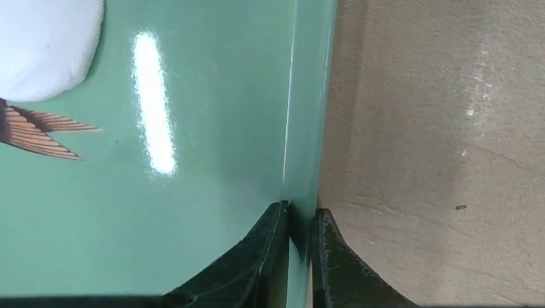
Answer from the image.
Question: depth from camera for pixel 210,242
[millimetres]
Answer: Approx. 158 millimetres

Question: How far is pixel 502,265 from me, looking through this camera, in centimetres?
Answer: Approx. 15.4 centimetres

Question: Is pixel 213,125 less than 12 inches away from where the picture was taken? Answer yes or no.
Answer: Yes

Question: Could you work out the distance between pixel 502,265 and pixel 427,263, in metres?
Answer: Approx. 0.028 metres

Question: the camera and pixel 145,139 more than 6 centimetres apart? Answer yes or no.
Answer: Yes

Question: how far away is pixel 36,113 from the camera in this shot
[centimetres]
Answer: Approx. 14.6 centimetres

